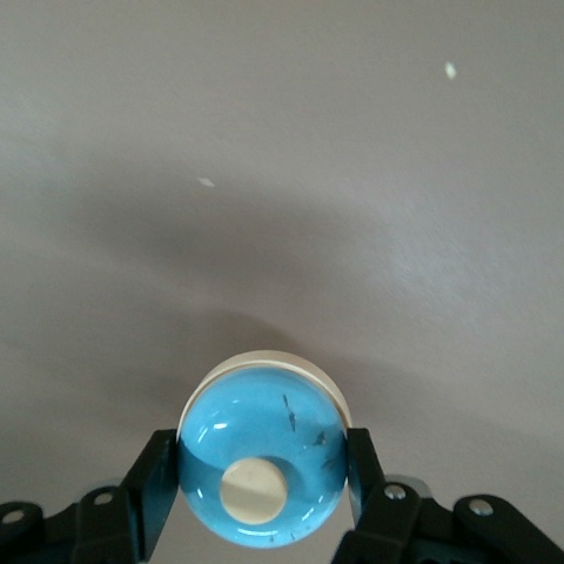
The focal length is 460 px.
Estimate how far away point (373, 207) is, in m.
0.22
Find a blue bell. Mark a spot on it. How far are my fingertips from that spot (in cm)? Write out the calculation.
Where the fingertips would meet: pixel (260, 449), depth ≈ 16.4 cm
Blue bell: pixel (261, 461), depth ≈ 13.1 cm
Ahead = object depth - fingertip depth = 13.1 - 16.4 = -3.3 cm
Right of the fingertips ≈ 0.2 cm
Down from the fingertips ≈ -0.8 cm
Distance = √(ahead² + right² + down²) = √((-3.3)² + 0.2² + (-0.8)²) = 3.4 cm
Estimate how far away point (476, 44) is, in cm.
21.2
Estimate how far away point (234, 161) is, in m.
0.22
